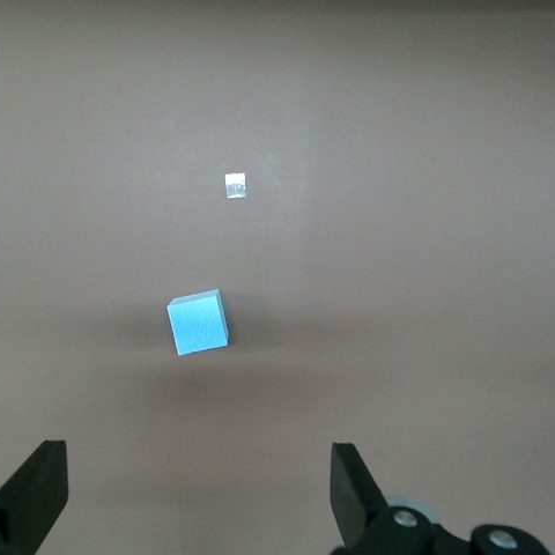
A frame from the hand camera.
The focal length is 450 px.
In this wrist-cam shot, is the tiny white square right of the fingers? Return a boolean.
True

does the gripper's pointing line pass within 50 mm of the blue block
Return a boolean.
True

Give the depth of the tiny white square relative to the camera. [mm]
Approx. 556 mm.

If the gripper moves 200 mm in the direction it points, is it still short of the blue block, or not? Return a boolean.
True

